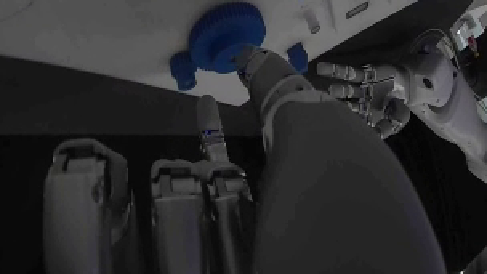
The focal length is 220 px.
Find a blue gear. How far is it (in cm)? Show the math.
Pixel: (225, 31)
Opposite edges: (195, 64), (255, 8)
Apparent size = sqrt((255 - 195)^2 + (64 - 8)^2) = 82 px
Physical size ≈ 5.7 cm
Depth = focal length * physical size / apparent size = 220 * 5.7 / 82 = 15.3 cm
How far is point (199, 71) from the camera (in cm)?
20.1
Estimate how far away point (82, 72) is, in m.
0.123
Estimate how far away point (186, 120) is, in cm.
30.9
